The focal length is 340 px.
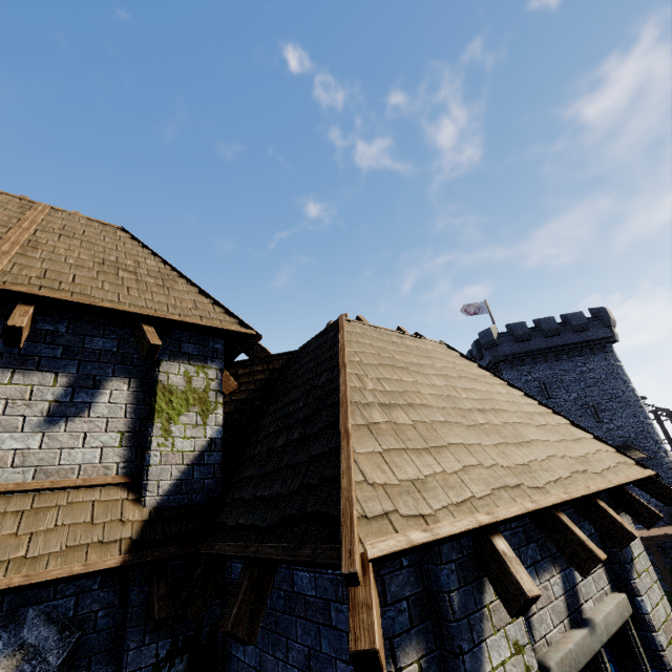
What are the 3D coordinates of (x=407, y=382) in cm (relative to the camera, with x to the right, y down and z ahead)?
(101, 66, 472)

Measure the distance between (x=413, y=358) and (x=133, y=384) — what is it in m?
4.32

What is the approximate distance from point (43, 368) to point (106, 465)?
58.5 inches

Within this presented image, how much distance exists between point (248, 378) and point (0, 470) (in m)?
3.61

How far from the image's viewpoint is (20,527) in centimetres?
344

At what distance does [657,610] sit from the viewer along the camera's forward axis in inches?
181

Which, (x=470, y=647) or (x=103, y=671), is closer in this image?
(x=470, y=647)

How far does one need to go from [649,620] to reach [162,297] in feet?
27.0

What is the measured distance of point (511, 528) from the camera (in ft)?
12.4

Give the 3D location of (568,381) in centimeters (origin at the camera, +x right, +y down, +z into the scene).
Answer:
(2014, 395, 2909)

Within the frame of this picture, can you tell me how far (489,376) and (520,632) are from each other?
15.5ft

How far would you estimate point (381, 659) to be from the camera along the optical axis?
65.6 inches

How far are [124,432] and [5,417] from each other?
121cm

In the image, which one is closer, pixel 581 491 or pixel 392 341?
pixel 581 491

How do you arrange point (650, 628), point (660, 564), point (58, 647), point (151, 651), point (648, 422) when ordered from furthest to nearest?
point (648, 422) > point (660, 564) > point (650, 628) > point (151, 651) > point (58, 647)

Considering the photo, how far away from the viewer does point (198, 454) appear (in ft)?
15.6

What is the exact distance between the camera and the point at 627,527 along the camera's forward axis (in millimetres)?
4062

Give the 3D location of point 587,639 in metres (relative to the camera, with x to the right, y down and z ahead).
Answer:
(2.64, 3.19, 3.52)

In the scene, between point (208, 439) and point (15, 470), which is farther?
point (208, 439)

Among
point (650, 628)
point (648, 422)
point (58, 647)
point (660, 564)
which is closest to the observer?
point (58, 647)

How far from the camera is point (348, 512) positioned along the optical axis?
7.25 feet

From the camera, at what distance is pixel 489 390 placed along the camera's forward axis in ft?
20.2

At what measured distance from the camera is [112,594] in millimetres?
3807
